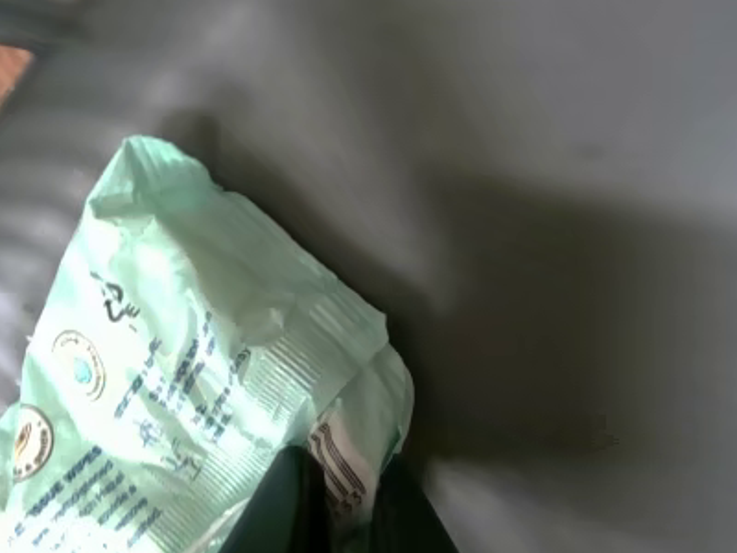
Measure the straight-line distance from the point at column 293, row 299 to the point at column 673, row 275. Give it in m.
0.053 m

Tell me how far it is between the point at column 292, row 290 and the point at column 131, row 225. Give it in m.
0.027 m

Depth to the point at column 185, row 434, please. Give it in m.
0.087 m

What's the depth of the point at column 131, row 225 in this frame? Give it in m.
0.090 m

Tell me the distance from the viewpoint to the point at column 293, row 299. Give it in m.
0.088 m

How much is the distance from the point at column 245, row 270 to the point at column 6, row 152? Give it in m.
0.053 m

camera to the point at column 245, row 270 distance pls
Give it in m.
0.089 m

